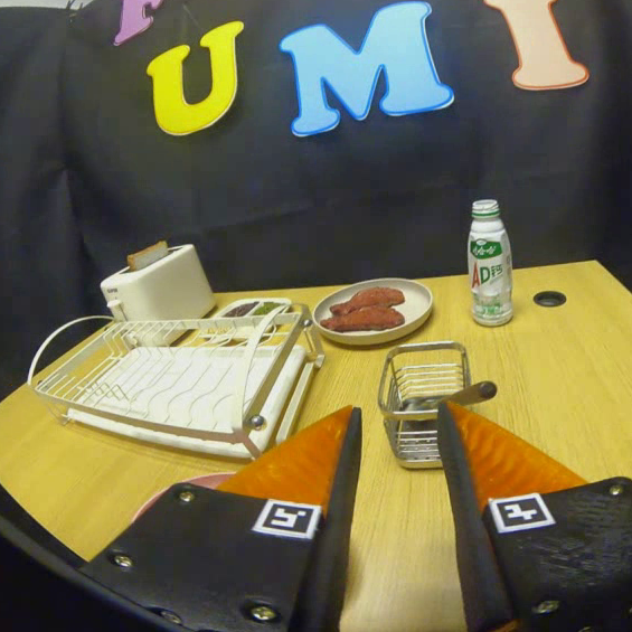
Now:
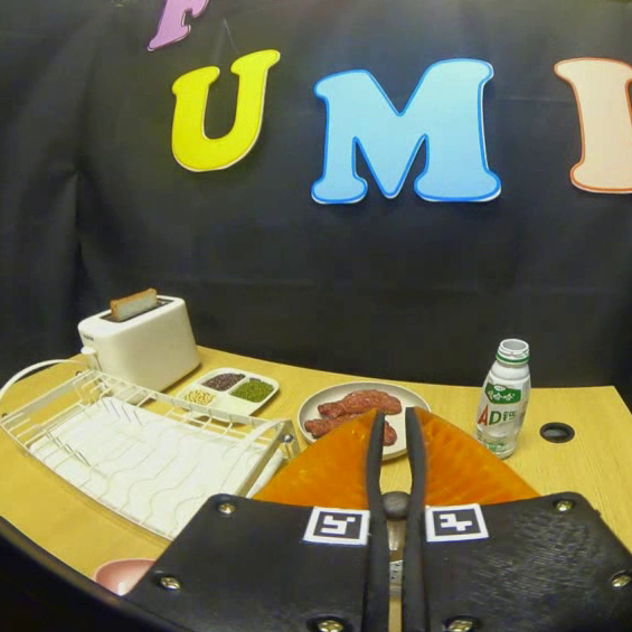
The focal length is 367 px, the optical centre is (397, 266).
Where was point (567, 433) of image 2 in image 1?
[561, 300]
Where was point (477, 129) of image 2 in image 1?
[425, 53]
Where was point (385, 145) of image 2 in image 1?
[349, 79]
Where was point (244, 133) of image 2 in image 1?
[223, 93]
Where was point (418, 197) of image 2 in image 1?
[385, 114]
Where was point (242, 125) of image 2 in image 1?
[219, 87]
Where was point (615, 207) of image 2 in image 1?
[558, 100]
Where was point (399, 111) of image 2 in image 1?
[356, 50]
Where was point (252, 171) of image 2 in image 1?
[235, 124]
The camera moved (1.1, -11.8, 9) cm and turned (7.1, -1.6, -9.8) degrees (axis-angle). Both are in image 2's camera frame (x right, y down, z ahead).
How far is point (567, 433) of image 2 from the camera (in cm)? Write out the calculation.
In image 1: (561, 300)
Lens distortion: too large to triangulate
Estimated depth ≈ 46.8 cm
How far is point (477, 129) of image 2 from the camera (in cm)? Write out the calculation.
In image 1: (425, 53)
Lens distortion: too large to triangulate
Estimated depth ≈ 59.0 cm
